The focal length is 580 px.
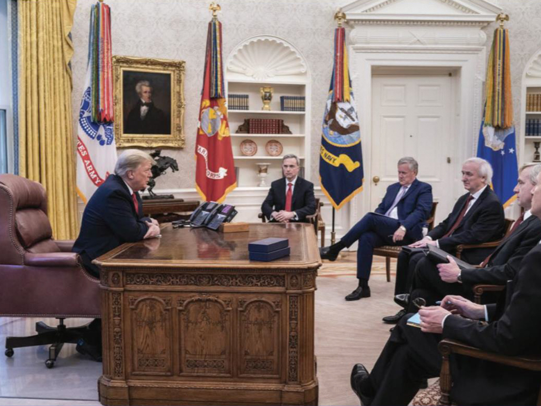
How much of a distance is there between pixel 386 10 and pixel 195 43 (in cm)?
229

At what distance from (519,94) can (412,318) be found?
5654 mm

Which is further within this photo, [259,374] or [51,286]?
[51,286]

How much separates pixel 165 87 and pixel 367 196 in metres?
2.79

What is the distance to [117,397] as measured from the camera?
286 cm

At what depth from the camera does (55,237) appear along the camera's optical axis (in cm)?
587

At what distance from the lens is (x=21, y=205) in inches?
141

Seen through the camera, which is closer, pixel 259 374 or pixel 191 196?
pixel 259 374

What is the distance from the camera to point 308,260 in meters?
2.84

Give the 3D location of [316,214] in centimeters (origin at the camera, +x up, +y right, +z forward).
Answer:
(-12, 46, 586)

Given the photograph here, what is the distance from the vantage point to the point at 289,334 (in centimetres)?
278

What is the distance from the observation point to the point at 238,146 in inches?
285

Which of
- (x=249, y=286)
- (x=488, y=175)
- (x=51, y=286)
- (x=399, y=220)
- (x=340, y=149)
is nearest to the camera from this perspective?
(x=249, y=286)

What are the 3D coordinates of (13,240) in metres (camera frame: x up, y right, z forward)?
(-0.22, -1.50, 3.41)

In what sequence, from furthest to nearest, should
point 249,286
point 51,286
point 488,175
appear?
1. point 488,175
2. point 51,286
3. point 249,286

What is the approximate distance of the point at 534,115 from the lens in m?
7.27

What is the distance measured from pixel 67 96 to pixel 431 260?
4164 mm

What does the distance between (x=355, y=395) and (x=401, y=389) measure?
76 cm

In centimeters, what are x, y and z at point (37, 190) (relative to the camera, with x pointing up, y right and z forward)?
(8, -152, 381)

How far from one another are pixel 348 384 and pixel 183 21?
15.9 feet

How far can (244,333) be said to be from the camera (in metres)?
2.82

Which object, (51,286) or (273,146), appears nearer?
(51,286)

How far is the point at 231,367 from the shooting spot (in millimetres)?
2841
